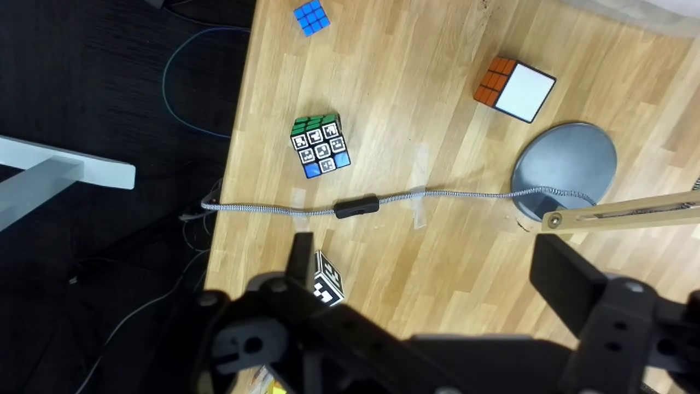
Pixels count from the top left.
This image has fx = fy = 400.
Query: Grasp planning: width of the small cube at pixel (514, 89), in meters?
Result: 0.075 m
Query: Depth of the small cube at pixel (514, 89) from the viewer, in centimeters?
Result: It's about 44.9 cm away.
